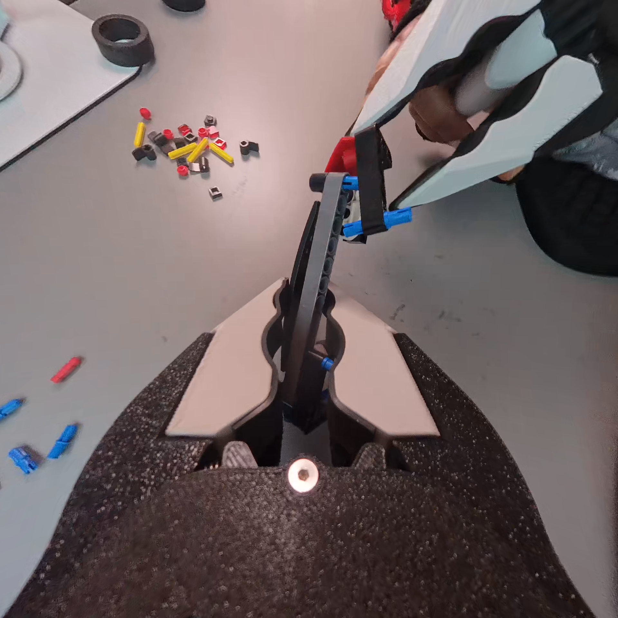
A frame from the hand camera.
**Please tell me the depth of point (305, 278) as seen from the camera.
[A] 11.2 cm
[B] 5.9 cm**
A

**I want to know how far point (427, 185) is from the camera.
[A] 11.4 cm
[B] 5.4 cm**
A

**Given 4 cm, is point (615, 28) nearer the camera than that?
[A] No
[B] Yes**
A

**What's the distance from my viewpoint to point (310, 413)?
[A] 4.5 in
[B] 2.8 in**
A

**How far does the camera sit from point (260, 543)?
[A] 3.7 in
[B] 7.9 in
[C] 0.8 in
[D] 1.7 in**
D

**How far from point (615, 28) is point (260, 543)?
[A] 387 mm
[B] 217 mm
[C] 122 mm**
B

